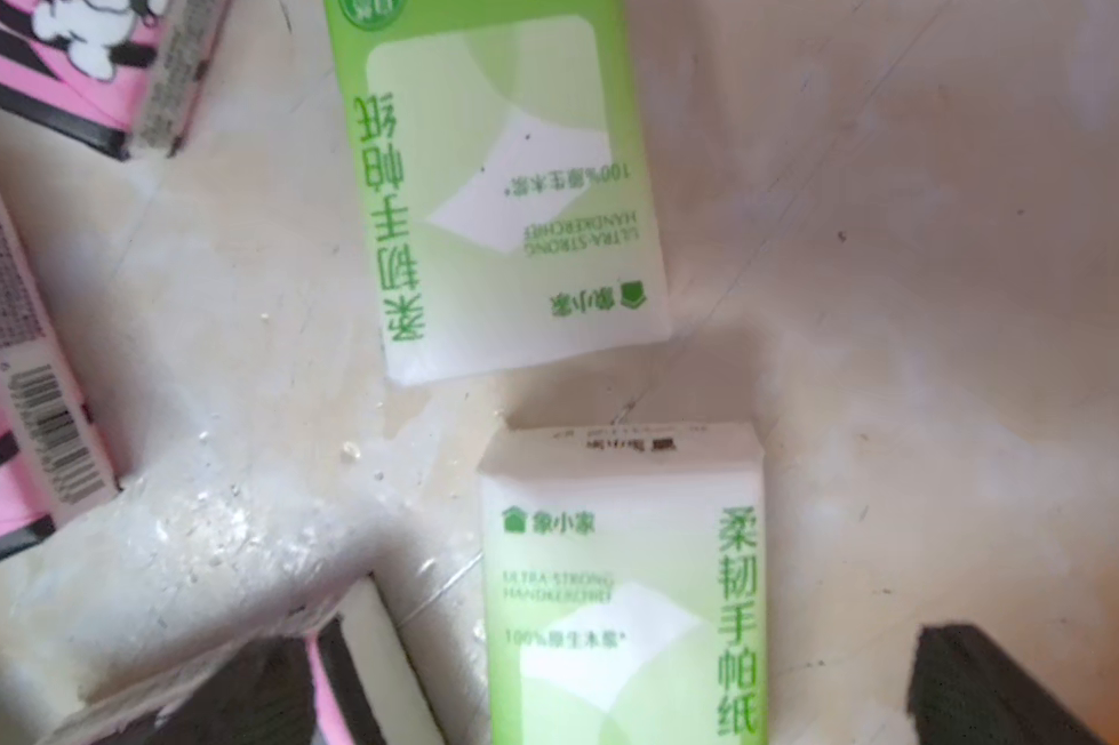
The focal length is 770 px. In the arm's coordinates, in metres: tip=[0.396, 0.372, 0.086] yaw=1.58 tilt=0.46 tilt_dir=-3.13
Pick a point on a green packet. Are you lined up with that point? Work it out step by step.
Green packet: pixel (622, 517)
Spot straight below the gripper: (601, 556)
Gap right in the picture ≈ 0.003 m
Gap up in the picture ≈ 0.007 m
Picture right, in the arm's axes = (cos(yaw), sin(yaw)) = (cos(1.58), sin(1.58)) = (-0.009, 1.000)
Picture up, in the arm's axes = (-sin(yaw), cos(yaw)) = (-1.000, -0.009)
Move = gap right · picture right + gap up · picture up = 0.003 · (-0.009, 1.000) + 0.007 · (-1.000, -0.009) = (-0.007, 0.003) m
New position = tip + move = (0.396, 0.372) + (-0.007, 0.003) = (0.389, 0.375) m
Length of the move = √((-0.007)² + 0.003²) = 0.008 m
Lined up (within 0.02 m)? 0.008 < 0.02, so yes
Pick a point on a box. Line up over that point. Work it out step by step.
Box: pixel (477, 26)
Spot straight below the gripper: (601, 556)
Gap right in the picture ≈ -0.022 m
Gap up in the picture ≈ 0.088 m
Picture right, in the arm's axes = (cos(yaw), sin(yaw)) = (cos(1.58), sin(1.58)) = (-0.009, 1.000)
Picture up, in the arm's axes = (-sin(yaw), cos(yaw)) = (-1.000, -0.009)
Move = gap right · picture right + gap up · picture up = -0.022 · (-0.009, 1.000) + 0.088 · (-1.000, -0.009) = (-0.088, -0.023) m
New position = tip + move = (0.396, 0.372) + (-0.088, -0.023) = (0.308, 0.349) m
Length of the move = √((-0.088)² + (-0.023)²) = 0.091 m
Lined up already (within 0.02 m)? 0.091 ≥ 0.02, so no
